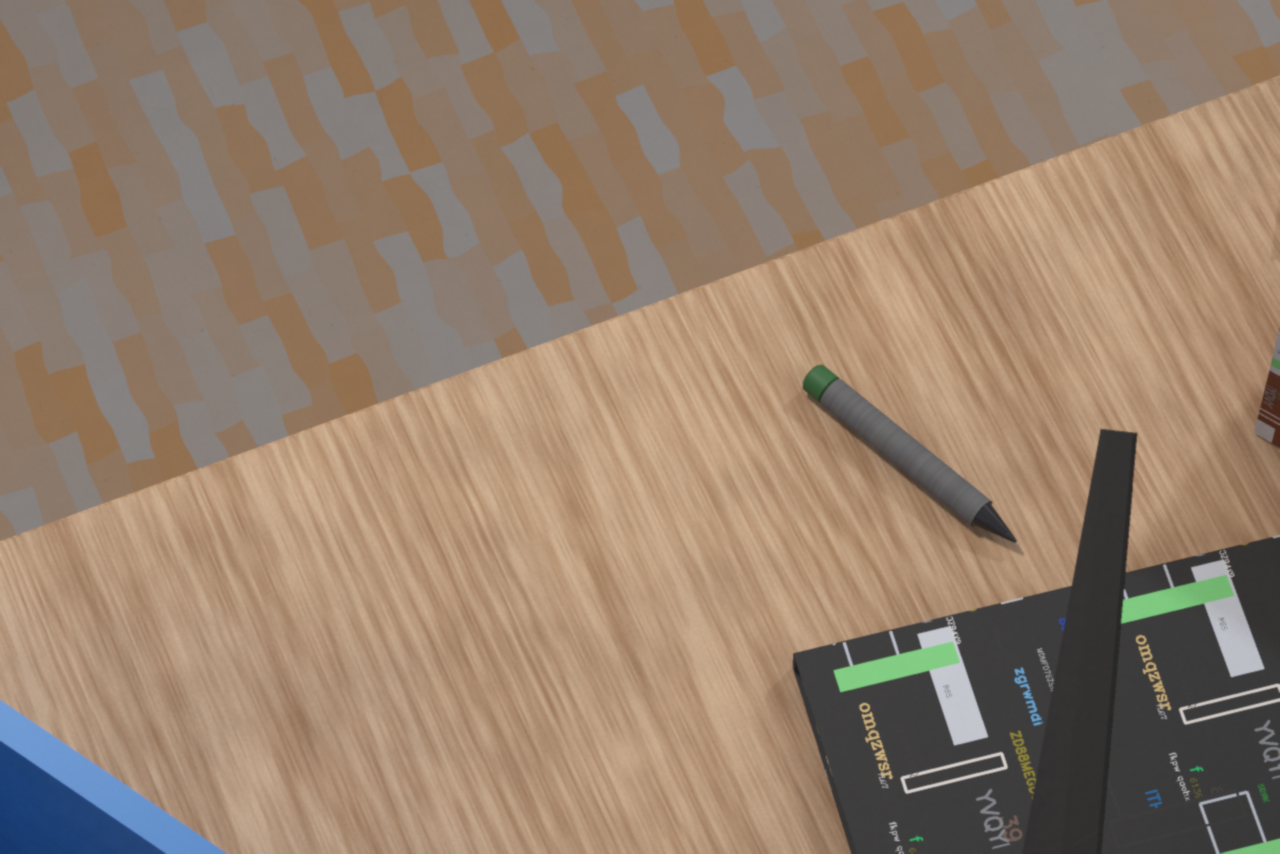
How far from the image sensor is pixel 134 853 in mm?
1213

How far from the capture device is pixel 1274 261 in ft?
4.85

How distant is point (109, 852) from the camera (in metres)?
1.23

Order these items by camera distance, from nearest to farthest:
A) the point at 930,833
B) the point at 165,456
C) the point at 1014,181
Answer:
the point at 930,833 < the point at 1014,181 < the point at 165,456

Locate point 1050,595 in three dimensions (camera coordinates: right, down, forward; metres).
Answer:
(0.127, 0.052, 1.409)

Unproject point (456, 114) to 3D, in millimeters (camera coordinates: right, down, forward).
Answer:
(-104, -178, 2595)

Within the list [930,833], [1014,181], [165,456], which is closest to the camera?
[930,833]

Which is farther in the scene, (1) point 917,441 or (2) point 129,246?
(2) point 129,246

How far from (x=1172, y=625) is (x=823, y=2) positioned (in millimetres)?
1267

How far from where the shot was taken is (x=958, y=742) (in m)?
1.39

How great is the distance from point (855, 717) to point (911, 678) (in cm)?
2.2

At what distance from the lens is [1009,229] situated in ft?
4.87

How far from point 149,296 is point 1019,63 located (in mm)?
514

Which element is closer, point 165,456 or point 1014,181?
point 1014,181

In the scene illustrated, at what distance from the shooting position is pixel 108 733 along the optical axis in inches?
55.05

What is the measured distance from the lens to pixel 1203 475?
1.44m

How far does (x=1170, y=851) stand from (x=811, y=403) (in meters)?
0.19

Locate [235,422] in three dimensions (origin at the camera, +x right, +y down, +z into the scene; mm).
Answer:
(-221, -2, 2499)

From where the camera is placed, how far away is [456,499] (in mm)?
1437

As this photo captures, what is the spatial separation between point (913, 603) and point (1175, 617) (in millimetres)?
81

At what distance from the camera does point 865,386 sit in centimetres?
145.7

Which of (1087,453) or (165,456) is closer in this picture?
(1087,453)

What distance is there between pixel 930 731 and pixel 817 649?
0.04 meters
